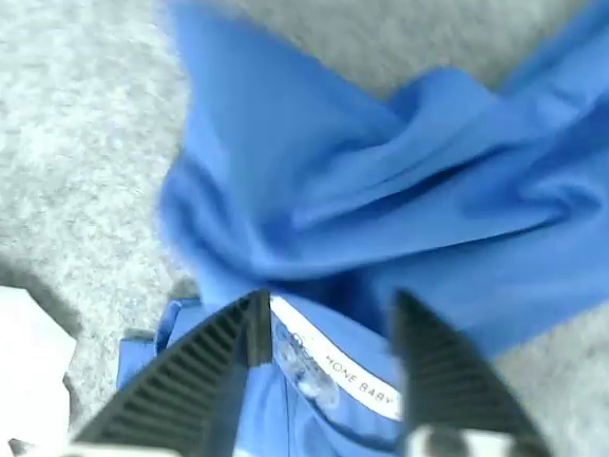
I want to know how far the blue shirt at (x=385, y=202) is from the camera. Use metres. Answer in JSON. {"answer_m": 0.174}
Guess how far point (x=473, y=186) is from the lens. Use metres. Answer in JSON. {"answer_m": 0.172}
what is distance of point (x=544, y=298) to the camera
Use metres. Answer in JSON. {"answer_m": 0.184}
